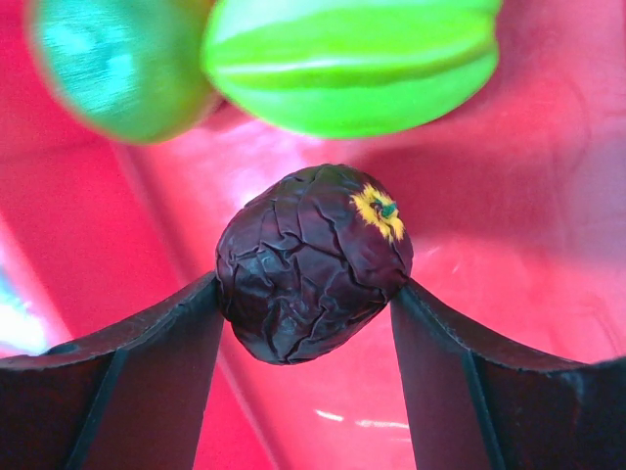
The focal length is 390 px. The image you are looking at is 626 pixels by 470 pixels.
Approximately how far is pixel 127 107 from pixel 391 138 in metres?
0.11

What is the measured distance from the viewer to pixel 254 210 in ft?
0.40

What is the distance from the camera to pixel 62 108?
19.2cm

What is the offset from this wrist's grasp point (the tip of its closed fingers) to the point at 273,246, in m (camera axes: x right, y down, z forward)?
(-0.009, -0.015, -0.036)

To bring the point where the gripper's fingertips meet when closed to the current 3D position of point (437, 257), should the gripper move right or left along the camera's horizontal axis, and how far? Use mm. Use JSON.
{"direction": "right", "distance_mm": 61}

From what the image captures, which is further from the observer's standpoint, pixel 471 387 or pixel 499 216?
pixel 499 216

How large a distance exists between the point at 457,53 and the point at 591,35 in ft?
0.19

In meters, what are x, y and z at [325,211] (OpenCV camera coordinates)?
(0.001, -0.006, 0.113)

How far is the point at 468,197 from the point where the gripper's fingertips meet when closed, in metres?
0.08

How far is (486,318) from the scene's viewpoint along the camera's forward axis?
186 millimetres

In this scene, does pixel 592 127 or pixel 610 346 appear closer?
pixel 592 127

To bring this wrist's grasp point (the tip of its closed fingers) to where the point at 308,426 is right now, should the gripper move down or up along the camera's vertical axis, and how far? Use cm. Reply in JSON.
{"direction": "down", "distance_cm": 11.1}

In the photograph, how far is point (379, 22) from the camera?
107 millimetres

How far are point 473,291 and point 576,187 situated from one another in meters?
0.06

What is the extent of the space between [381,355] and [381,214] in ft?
0.19

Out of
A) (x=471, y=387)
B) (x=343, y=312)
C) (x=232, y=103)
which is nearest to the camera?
(x=471, y=387)

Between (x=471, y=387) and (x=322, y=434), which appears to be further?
(x=322, y=434)

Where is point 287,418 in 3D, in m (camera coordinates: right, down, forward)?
(-0.023, 0.126, 0.260)

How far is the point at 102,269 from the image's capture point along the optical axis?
0.20 meters

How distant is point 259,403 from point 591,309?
0.502ft

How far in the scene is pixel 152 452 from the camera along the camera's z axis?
0.148 ft

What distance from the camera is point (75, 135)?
197mm

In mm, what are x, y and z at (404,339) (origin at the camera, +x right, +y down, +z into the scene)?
(26, 33, 119)

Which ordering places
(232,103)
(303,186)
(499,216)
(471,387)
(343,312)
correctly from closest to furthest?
(471,387) → (343,312) → (303,186) → (499,216) → (232,103)

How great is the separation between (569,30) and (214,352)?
154 millimetres

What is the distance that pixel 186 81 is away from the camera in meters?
0.14

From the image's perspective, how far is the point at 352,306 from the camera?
0.10 metres
